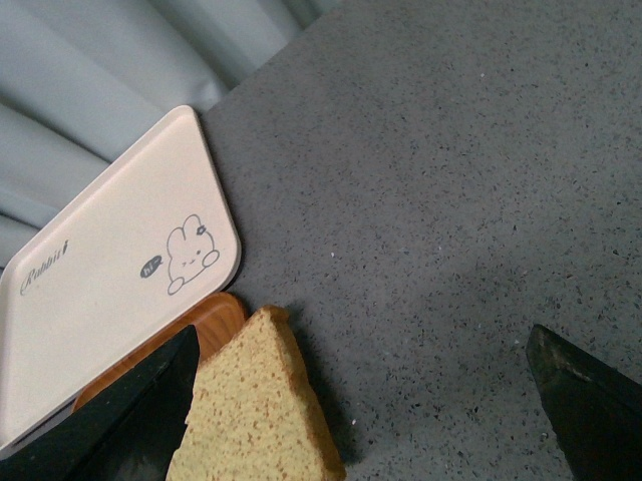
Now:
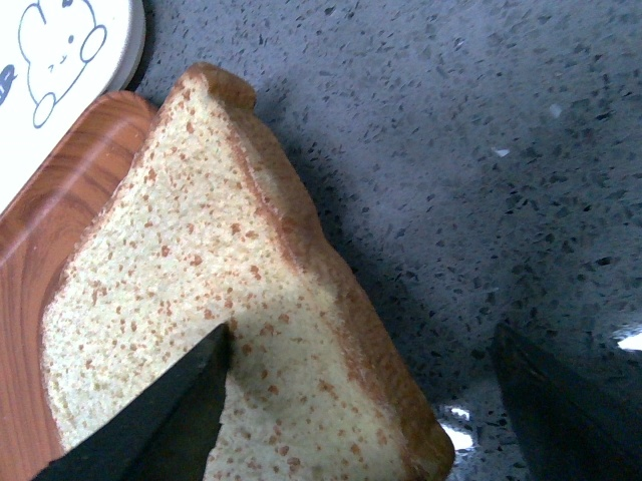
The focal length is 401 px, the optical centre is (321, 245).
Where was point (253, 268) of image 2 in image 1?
[278, 391]
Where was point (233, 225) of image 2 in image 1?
[272, 373]
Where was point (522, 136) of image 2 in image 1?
[393, 348]
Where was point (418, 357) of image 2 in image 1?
[346, 442]
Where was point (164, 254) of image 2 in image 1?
[241, 380]
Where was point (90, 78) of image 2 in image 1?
[207, 276]
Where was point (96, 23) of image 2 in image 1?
[214, 248]
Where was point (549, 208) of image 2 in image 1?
[401, 380]
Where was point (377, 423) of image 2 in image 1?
[314, 456]
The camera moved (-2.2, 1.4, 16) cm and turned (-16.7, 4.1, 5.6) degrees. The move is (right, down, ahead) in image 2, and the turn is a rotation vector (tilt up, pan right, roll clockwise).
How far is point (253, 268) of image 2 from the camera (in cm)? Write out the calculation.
Match in image 1: (278, 391)
Lens distortion: small
Without the rotation = (278, 391) rotated by (16.7, -4.1, -5.6) degrees = (260, 274)
Shift in x = 260 − 253 = 7 px, too small to triangulate
Depth by eye ≈ 9.3 cm
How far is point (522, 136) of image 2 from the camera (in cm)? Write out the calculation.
Match in image 1: (393, 348)
Lens distortion: small
Without the rotation = (393, 348) rotated by (16.7, -4.1, -5.6) degrees = (366, 223)
Shift in x = 366 − 522 = -156 px
Pixels from centre = 366 − 321 = 45 px
Depth = (focal length × move right − pixels from centre × move ahead) ÷ shift = (401 × (-2.2) − 45 × 16) ÷ (-156) = (-882.2 − 720) ÷ (-156) = -1602.2 ÷ (-156) = 10.3 cm
